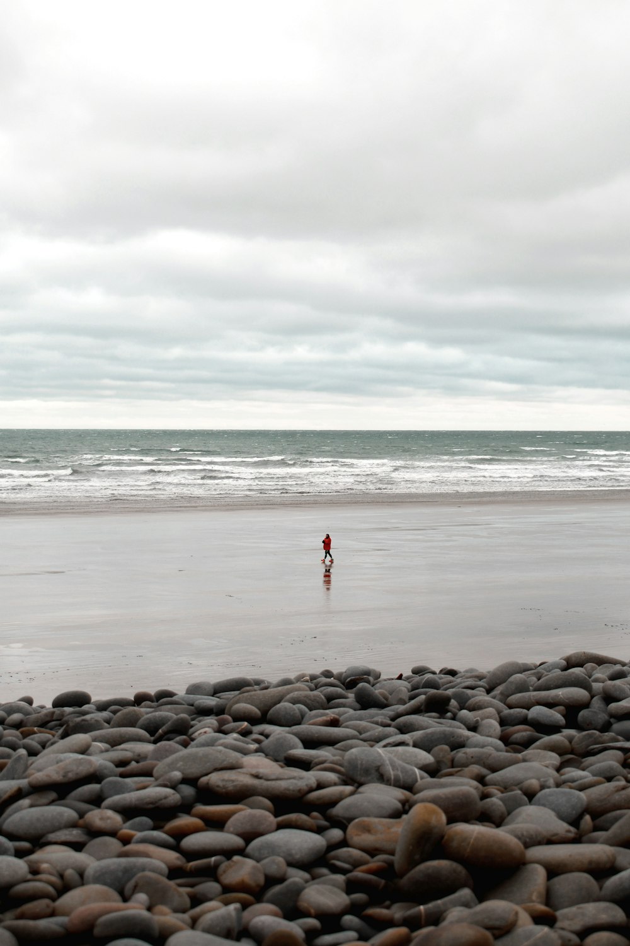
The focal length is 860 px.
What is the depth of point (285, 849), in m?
3.820
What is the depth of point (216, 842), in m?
3.834
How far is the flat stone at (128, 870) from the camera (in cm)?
360.0
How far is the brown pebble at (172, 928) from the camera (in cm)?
323.6
